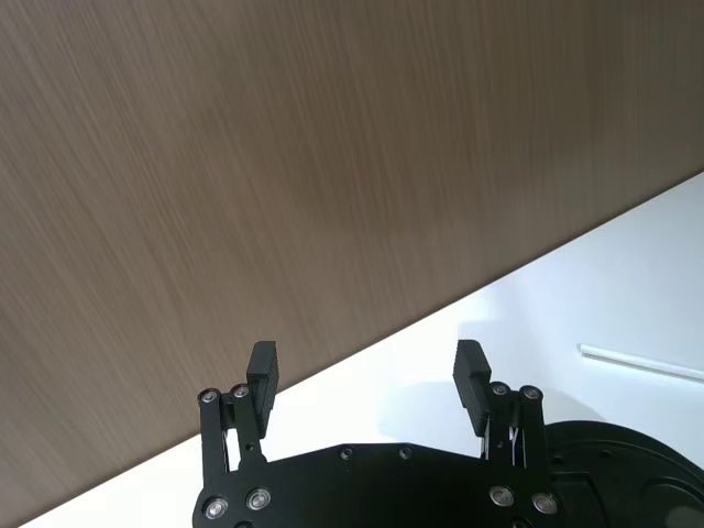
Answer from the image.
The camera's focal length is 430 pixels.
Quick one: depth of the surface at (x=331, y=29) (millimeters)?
It's roughly 340 mm from the lens.
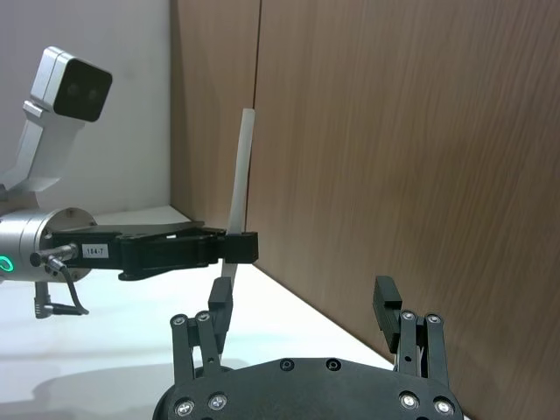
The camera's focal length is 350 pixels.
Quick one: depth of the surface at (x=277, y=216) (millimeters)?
It's roughly 628 mm from the lens.
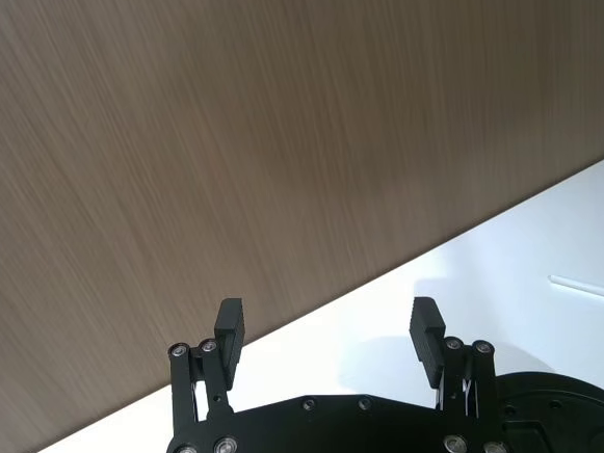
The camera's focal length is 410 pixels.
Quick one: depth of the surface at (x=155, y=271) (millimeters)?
It's roughly 360 mm from the lens.
